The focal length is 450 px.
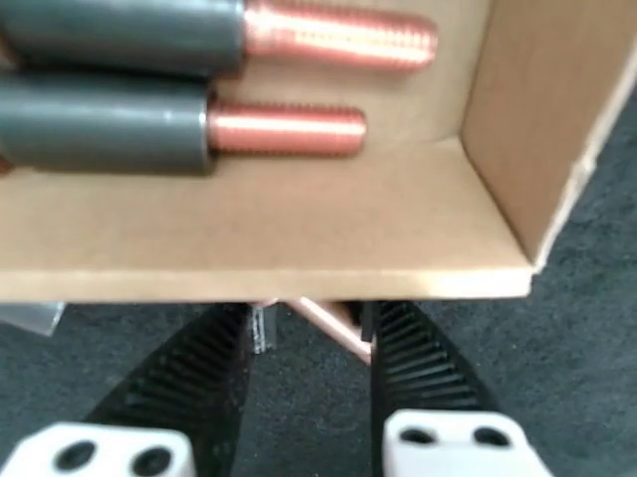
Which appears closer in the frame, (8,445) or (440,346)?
(440,346)

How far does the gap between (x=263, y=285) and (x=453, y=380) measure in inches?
1.61

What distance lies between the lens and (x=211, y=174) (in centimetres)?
10.8

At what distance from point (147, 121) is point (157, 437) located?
0.061 meters

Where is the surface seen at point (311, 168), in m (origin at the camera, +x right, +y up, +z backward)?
(-0.002, 0.017, -0.113)

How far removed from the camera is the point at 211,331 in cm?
11.3

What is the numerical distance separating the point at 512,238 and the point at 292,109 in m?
0.058

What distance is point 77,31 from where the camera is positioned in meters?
0.087

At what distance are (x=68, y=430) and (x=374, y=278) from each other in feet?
0.200

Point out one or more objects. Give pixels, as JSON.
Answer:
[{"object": "loose copper bolt", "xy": [332, 329]}]

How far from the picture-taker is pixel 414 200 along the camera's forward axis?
10.7 centimetres

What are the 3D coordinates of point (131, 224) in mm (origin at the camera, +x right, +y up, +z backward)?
(-40, 2, -95)

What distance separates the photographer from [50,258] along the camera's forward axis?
0.287 ft

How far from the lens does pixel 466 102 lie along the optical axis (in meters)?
0.118

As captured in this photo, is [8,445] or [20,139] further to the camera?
[8,445]

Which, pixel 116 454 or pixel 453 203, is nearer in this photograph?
pixel 116 454

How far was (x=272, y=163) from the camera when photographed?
0.373 feet

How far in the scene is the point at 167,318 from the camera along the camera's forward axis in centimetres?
14.6
